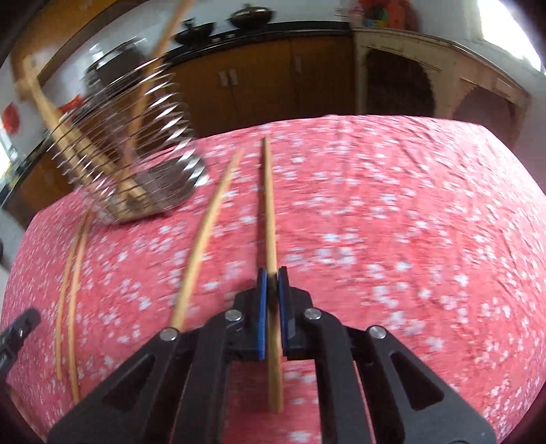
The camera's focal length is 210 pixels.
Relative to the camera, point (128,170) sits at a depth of 16 cm.
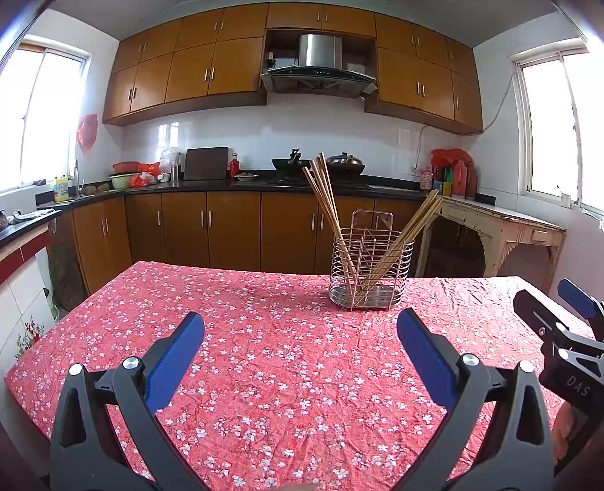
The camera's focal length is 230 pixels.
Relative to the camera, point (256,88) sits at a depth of 141 cm.
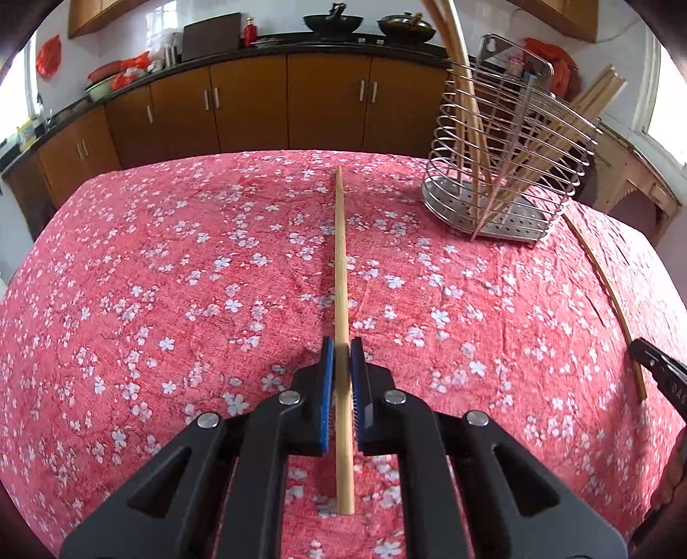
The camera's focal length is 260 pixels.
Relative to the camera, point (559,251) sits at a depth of 20 cm.
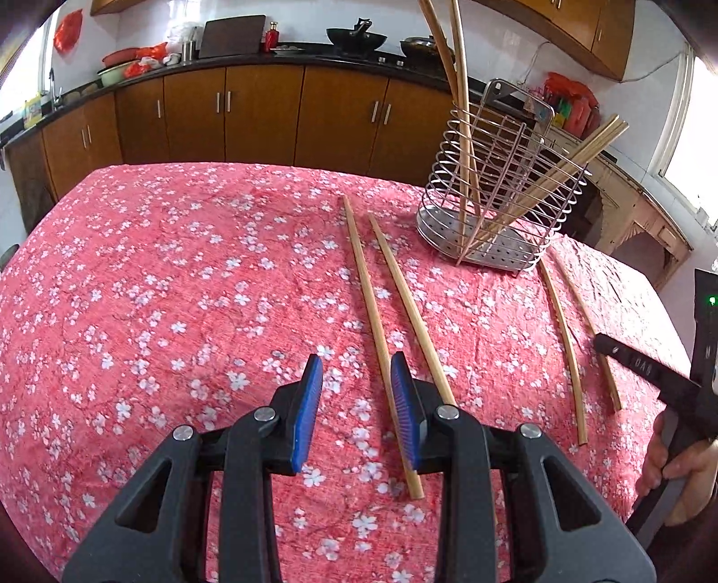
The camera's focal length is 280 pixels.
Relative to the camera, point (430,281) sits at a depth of 22 cm.
